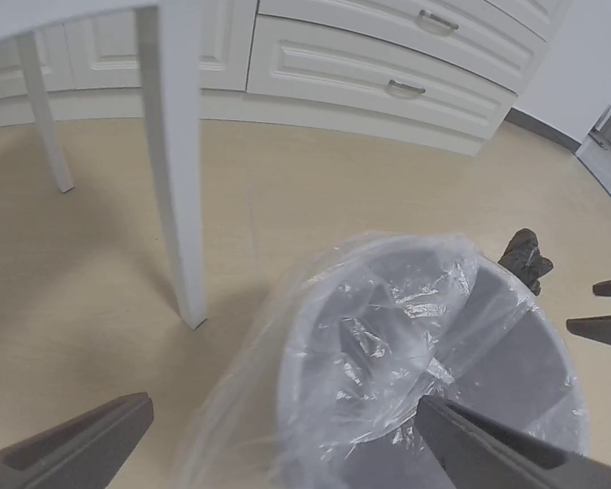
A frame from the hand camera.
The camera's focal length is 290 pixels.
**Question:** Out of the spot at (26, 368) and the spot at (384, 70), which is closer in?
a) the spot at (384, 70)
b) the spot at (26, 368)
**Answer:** b) the spot at (26, 368)

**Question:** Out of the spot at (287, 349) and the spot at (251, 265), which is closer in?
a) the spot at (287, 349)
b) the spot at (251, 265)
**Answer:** a) the spot at (287, 349)

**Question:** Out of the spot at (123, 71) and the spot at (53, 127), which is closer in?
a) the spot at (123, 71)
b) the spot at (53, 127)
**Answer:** b) the spot at (53, 127)

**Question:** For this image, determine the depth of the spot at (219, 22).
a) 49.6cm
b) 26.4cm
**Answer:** a) 49.6cm

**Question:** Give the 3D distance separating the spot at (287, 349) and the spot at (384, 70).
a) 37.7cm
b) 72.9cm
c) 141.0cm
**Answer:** b) 72.9cm

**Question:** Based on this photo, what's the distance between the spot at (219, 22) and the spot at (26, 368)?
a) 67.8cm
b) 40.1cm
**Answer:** a) 67.8cm

